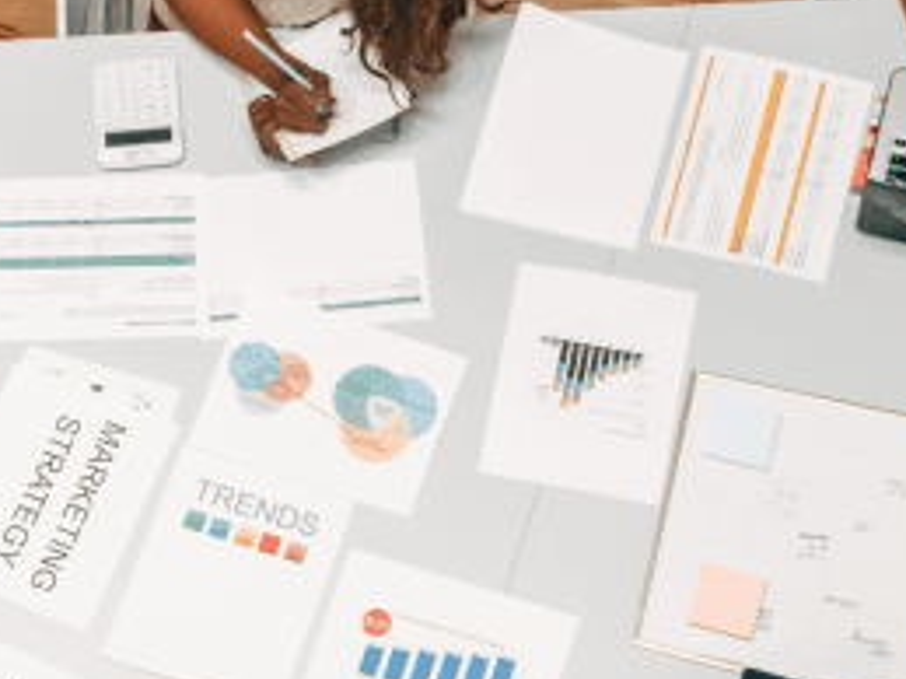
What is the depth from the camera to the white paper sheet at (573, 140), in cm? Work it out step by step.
Edges: (600, 27), (544, 230)
Actual size across the view ≈ 25.3 cm
Apparent size = √((600 - 544)² + (230 - 27)²) = 211 px
Focal length ≈ 1880 px
Distance = focal length · actual size / apparent size = 1880 · 25.3 / 211 = 225.4 cm
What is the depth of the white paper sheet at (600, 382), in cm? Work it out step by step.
Edges: (608, 274), (567, 488)
Actual size across the view ≈ 24.9 cm
Apparent size = √((608 - 567)² + (488 - 274)²) = 218 px
Distance = focal length · actual size / apparent size = 1880 · 24.9 / 218 = 214.7 cm
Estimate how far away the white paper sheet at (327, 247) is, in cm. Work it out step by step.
Edges: (199, 247), (424, 247)
Actual size across the view ≈ 26.6 cm
Apparent size = 424 - 199 = 225 px
Distance = focal length · actual size / apparent size = 1880 · 26.6 / 225 = 222.3 cm
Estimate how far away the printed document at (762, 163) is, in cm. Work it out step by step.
Edges: (796, 64), (746, 263)
Actual size across the view ≈ 24.3 cm
Apparent size = √((796 - 746)² + (263 - 64)²) = 205 px
Distance = focal length · actual size / apparent size = 1880 · 24.3 / 205 = 222.8 cm
